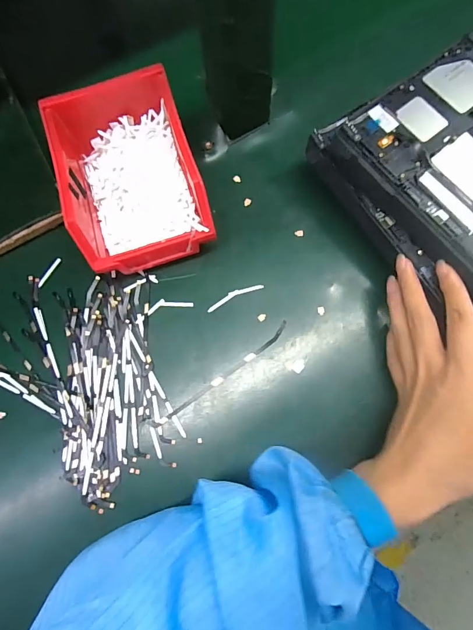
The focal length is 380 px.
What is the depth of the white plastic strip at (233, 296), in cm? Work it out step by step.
Edges: (207, 310), (262, 284)
Real span ≈ 5.4 cm
Span in pixels = √((262 - 207)² + (310 - 284)²) = 61 px
Depth = focal length × real span / span in pixels = 380 × 5.4 / 61 = 33.6 cm
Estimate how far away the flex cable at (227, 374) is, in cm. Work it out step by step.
Edges: (156, 427), (286, 324)
Real span ≈ 13.9 cm
Span in pixels = √((286 - 156)² + (427 - 324)²) = 166 px
Depth = focal length × real span / span in pixels = 380 × 13.9 / 166 = 31.8 cm
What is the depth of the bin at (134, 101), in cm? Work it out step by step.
Edges: (97, 83), (154, 267)
Real span ≈ 16.5 cm
Span in pixels = √((154 - 97)² + (267 - 83)²) = 193 px
Depth = focal length × real span / span in pixels = 380 × 16.5 / 193 = 32.5 cm
